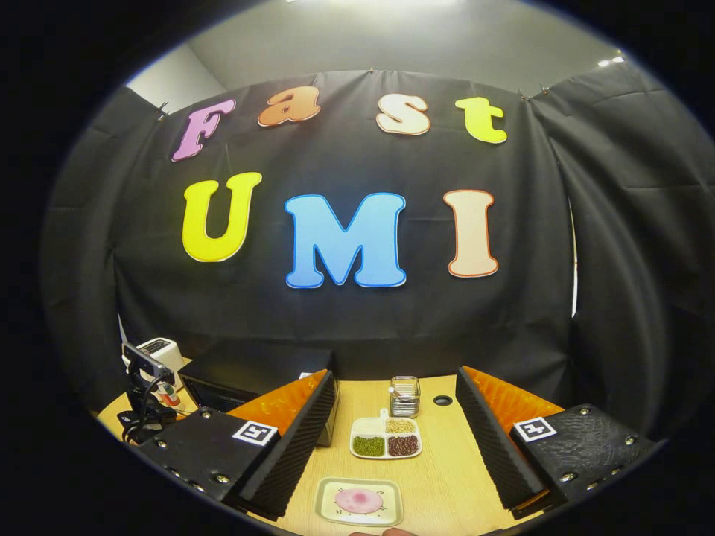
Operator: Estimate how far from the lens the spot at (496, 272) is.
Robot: ~64.5 cm
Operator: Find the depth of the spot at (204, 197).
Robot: ~64.1 cm
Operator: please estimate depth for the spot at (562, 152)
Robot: ~53.2 cm
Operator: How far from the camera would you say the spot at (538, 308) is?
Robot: ~61.5 cm
